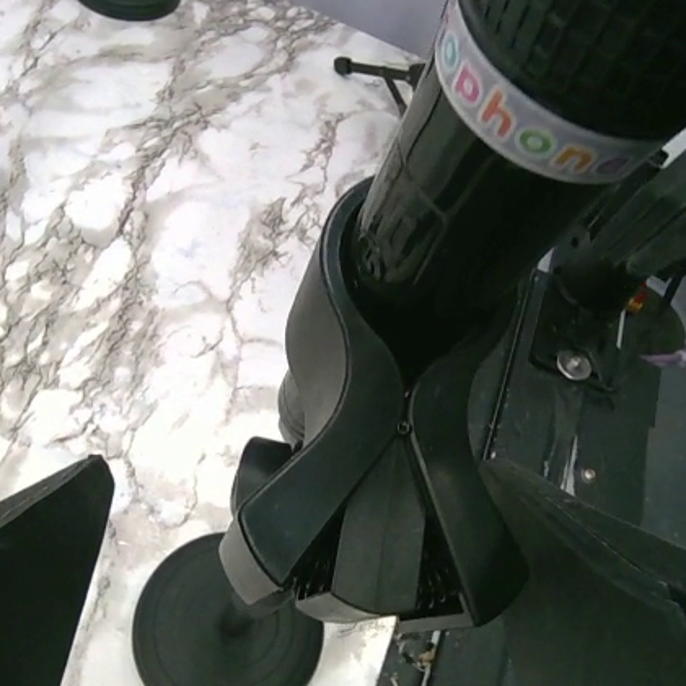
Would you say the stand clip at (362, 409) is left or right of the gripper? right
